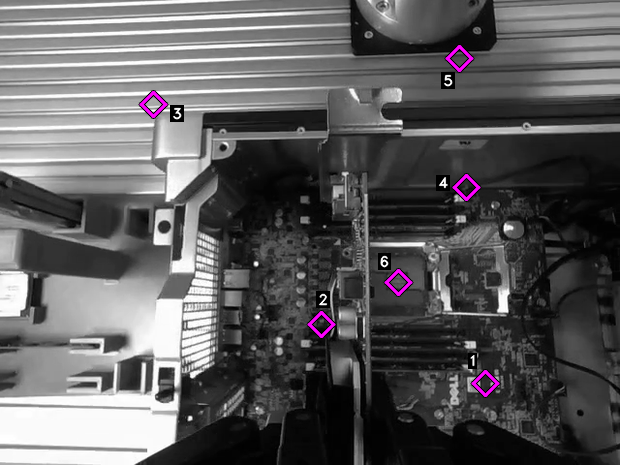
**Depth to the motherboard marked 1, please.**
13.7 inches.

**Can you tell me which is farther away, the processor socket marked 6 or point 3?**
Point 3.

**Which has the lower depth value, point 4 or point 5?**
Point 4.

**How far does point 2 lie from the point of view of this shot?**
14.4 inches.

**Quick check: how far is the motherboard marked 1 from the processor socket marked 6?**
4.7 inches.

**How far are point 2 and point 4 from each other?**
7.6 inches.

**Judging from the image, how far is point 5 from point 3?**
13.9 inches.

